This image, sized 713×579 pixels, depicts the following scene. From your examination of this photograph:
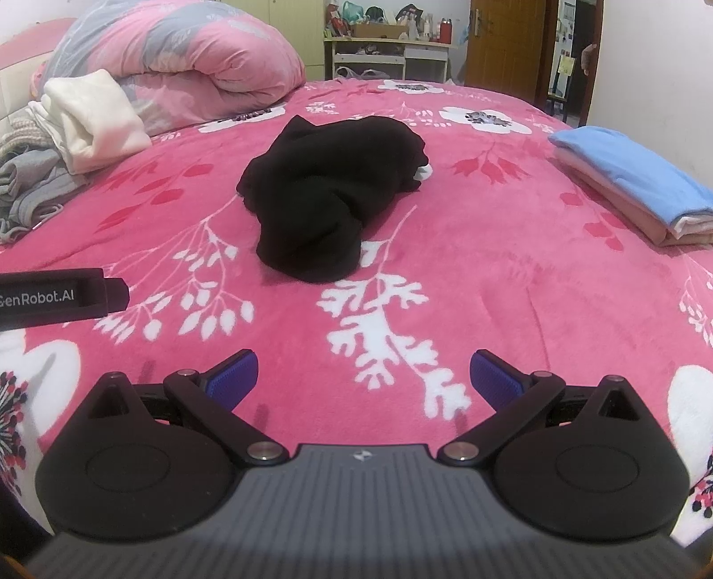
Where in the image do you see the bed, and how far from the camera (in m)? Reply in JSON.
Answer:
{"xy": [490, 276], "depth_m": 0.253}

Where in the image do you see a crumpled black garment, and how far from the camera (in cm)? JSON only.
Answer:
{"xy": [332, 200], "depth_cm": 24.3}

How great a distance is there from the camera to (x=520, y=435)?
0.063 meters

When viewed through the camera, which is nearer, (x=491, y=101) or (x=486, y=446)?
(x=486, y=446)

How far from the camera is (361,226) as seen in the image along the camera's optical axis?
25.9 centimetres

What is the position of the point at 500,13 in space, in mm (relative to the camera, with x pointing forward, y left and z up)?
(1519, -968, 1862)

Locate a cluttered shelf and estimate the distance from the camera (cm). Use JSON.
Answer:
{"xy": [387, 39], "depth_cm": 165.1}

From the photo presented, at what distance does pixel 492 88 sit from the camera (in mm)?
1917

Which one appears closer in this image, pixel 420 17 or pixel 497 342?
pixel 497 342

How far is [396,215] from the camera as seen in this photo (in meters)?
0.327

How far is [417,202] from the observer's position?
35.1 cm

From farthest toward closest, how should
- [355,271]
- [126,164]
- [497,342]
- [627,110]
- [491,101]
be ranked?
[627,110]
[491,101]
[126,164]
[355,271]
[497,342]

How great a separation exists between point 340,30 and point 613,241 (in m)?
2.167

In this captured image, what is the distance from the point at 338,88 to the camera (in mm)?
904

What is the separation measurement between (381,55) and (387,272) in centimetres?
210.2

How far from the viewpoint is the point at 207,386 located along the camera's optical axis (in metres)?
0.092

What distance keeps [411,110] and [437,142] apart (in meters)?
0.213

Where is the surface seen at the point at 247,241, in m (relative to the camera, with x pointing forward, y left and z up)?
(0.298, 0.101, 0.044)

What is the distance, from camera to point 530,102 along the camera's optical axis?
207.5 centimetres

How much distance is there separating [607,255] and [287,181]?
331mm

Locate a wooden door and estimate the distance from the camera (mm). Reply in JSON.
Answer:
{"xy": [503, 44], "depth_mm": 1694}
